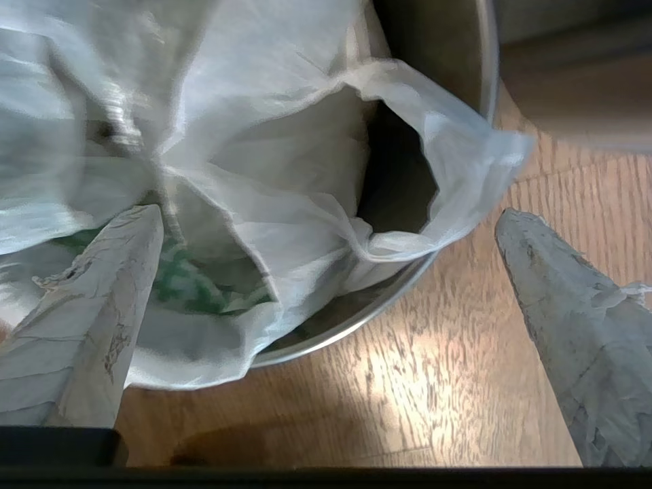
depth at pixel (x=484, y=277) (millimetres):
481
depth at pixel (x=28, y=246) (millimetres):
162
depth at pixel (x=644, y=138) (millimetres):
321
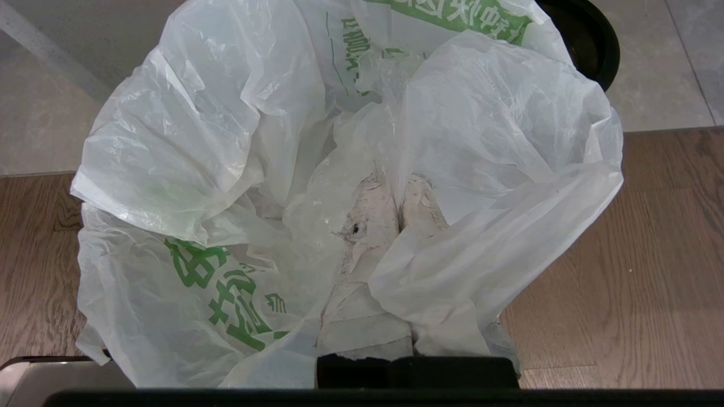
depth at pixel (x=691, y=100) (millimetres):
825
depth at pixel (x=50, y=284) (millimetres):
721
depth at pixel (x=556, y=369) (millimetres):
646
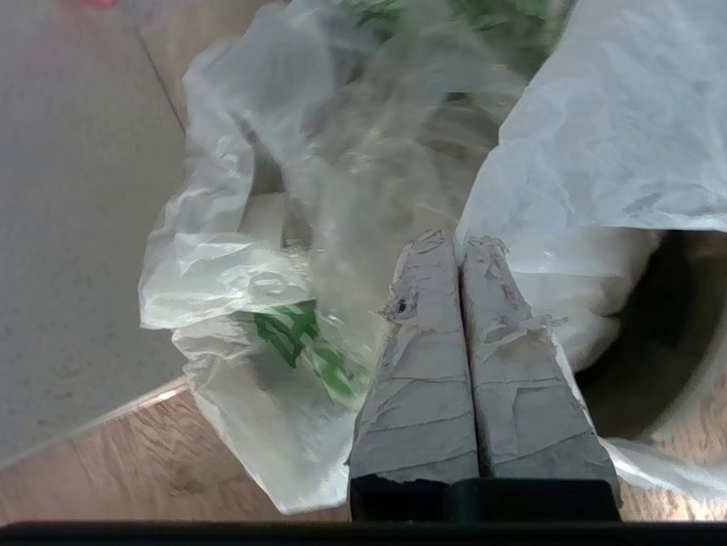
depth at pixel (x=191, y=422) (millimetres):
653
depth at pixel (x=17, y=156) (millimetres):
393
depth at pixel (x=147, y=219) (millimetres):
467
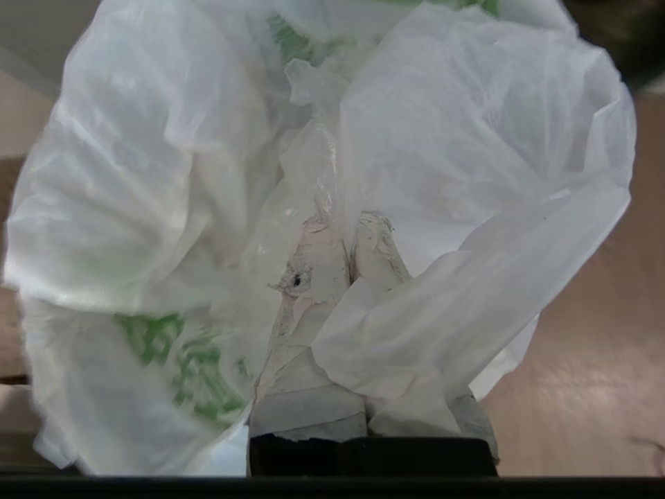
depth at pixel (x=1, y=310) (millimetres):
775
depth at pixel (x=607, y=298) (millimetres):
706
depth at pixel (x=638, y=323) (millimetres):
700
